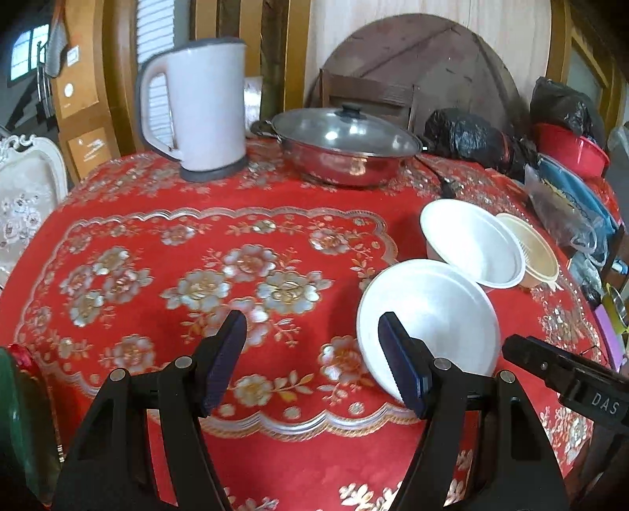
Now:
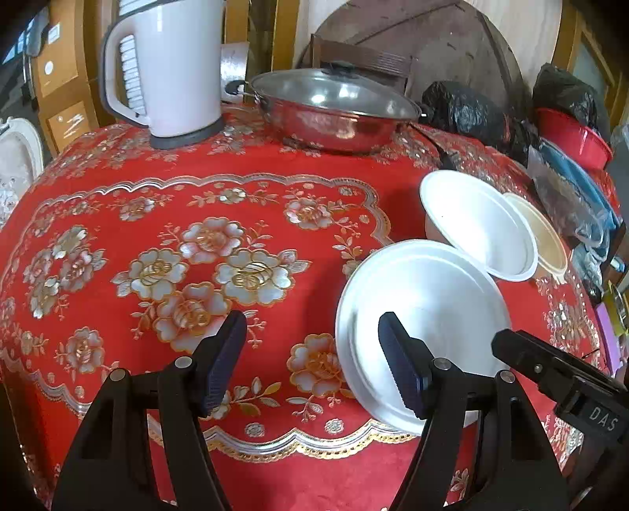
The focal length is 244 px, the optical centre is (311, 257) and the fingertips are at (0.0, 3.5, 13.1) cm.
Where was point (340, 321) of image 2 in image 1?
[359, 326]
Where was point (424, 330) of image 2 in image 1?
[427, 333]
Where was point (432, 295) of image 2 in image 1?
[432, 304]
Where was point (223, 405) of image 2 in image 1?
[266, 394]
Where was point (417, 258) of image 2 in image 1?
[418, 274]
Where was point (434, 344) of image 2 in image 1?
[435, 345]
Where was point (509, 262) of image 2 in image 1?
[500, 273]
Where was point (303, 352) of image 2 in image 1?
[330, 350]
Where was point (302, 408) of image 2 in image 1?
[330, 394]
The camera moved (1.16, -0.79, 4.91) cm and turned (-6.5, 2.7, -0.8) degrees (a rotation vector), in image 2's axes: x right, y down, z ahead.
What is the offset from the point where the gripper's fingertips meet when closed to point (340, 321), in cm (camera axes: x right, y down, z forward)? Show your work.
Match in image 1: (359, 326)
Lens distortion: too large to triangulate
Depth by eye ≈ 13.1 cm
Right of the camera = (x - centre x) × depth / focal length = (340 - 311) × 13.1 / 244 = 1.6 cm
Down from the camera = (y - centre y) × depth / focal length = (321 - 257) × 13.1 / 244 = 3.4 cm
From the fingertips = (right, down, depth) - fingertips = (1.6, 3.4, 13.1) - (0.0, 3.5, 13.1) = (1.6, -0.1, 0.0) cm
Between the fingers? yes
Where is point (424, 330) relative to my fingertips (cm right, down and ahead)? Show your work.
Match in image 1: (427, 333)
Lens distortion: too large to triangulate
Depth by eye ≈ 16.7 cm
Right of the camera ≈ 8.7 cm
Down from the camera ≈ 5.6 cm
From the fingertips = (right, down, depth) - fingertips = (8.7, 5.6, 16.7) - (0.0, 3.5, 13.1) = (8.7, 2.1, 3.6) cm
Between the fingers? no
